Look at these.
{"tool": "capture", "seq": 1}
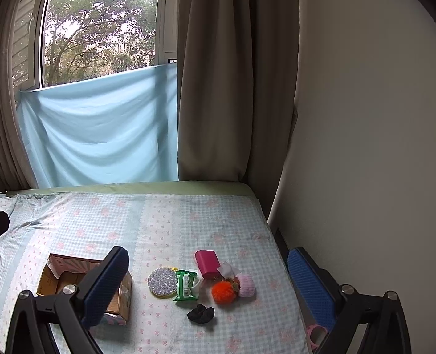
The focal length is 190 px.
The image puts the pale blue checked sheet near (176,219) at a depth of 78 cm.
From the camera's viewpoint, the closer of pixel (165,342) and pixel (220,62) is pixel (165,342).
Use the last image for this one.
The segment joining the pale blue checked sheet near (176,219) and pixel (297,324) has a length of 63 cm.
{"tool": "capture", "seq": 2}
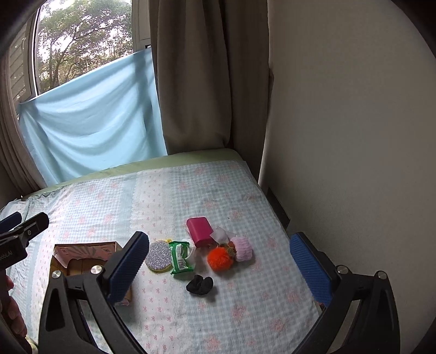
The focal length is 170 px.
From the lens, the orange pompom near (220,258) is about 44 cm away.
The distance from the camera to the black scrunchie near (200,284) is 40 cm.
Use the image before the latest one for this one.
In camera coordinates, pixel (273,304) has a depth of 48 cm.
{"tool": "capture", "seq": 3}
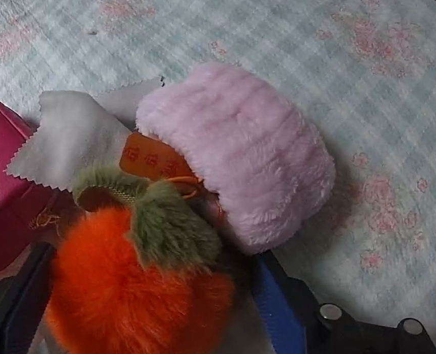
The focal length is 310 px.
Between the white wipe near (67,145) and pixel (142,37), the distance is 9 cm.
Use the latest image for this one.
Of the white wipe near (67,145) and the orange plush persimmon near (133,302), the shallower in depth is the orange plush persimmon.
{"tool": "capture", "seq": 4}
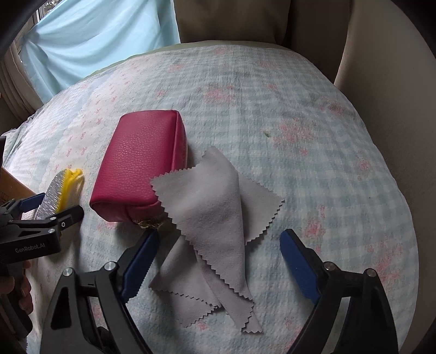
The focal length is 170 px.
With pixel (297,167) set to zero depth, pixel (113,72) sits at 19 cm.
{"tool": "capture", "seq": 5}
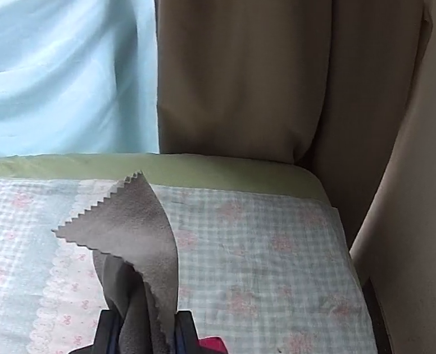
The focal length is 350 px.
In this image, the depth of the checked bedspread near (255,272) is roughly 56 cm.
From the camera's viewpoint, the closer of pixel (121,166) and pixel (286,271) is pixel (286,271).
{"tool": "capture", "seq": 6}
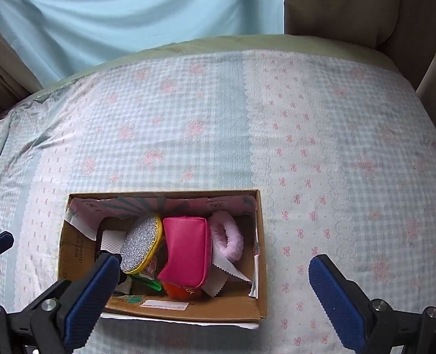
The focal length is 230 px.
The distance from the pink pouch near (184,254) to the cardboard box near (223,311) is 9 cm.
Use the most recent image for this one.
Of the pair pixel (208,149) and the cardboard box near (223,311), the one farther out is pixel (208,149).
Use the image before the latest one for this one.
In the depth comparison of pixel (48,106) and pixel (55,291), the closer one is pixel (55,291).
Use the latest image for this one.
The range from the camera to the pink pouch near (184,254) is 28 cm.
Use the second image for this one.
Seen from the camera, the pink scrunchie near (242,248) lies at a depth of 47 cm.
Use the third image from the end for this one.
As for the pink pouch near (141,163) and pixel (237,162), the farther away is pixel (237,162).
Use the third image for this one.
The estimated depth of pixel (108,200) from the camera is 11 cm.
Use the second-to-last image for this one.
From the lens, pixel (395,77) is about 66 cm away.
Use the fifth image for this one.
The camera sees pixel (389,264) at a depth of 73 cm.
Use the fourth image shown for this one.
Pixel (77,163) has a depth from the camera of 17 cm.
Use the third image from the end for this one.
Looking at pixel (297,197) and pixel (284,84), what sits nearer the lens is pixel (297,197).
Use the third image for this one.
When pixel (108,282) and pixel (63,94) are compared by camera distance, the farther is pixel (63,94).
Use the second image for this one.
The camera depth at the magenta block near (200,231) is 51 cm.
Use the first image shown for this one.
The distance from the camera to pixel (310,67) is 66 cm.
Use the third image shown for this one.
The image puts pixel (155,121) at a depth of 11 cm.
